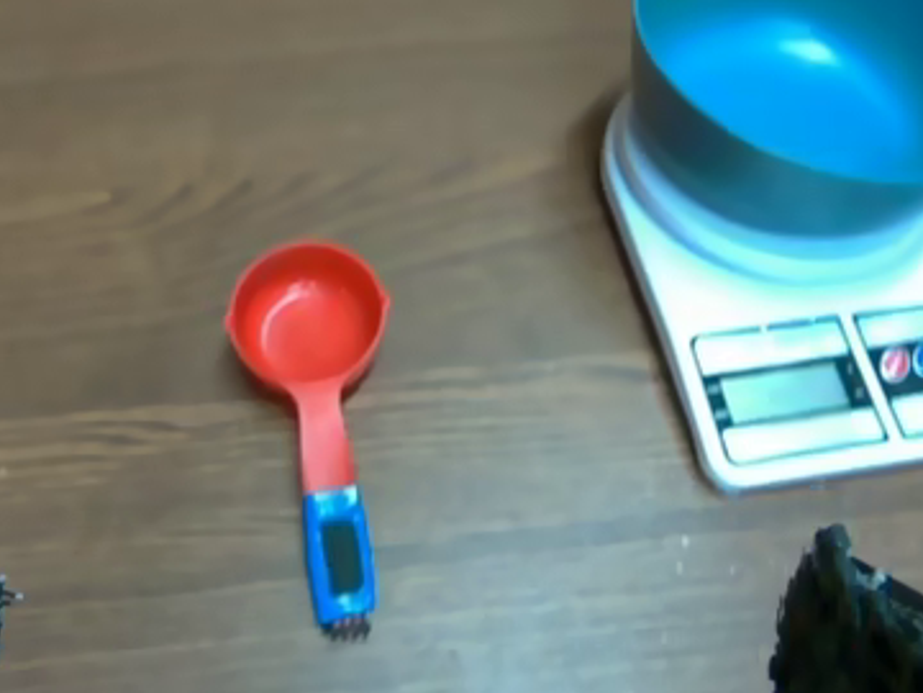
Along the tool's pointing axis, how far past the tip is the scoop at (311, 322)?
Answer:
25.0 cm
Find the left/right offset of the bowl at (852, 37) relative to the tips of the gripper.
Answer:
Right 21.5 cm
how far do I still have to push forward to be even with the bowl at (852, 37)
Answer:
34.0 cm
Work out how far left or right the scoop at (311, 322) is from the claw.
Answer:
Left 4.0 cm
